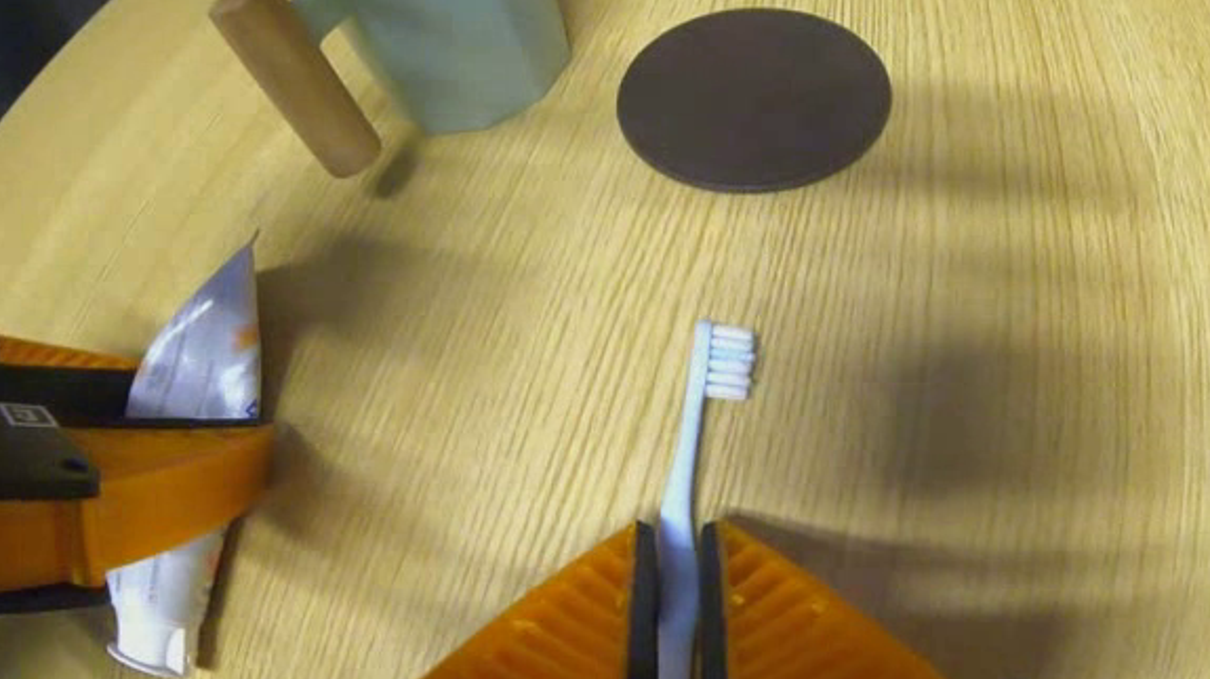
[request] Order the white toothbrush at (720, 354) and the dark round coaster at (758, 97) by distance to the camera: which is closest? Tell me briefly.
[reply] The white toothbrush, it seems.
[request] Check whether the width of the dark round coaster at (758, 97) is under 45 millimeters.
[reply] no
[request] How far back from the lens is the toothpaste tube at (198, 375)? Answer in a sentence.
[reply] It's roughly 174 millimeters from the lens.
